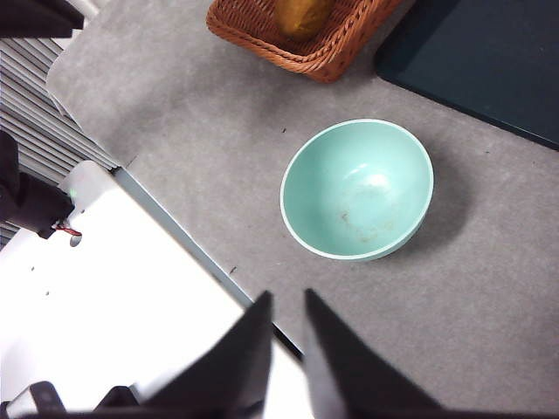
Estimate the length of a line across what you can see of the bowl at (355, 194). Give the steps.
True span ≈ 11.9 cm
Edges: (280, 189), (431, 189)
Span in pixels = 431 - 280 = 151 px
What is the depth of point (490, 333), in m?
0.28
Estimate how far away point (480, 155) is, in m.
0.33
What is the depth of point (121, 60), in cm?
60.1
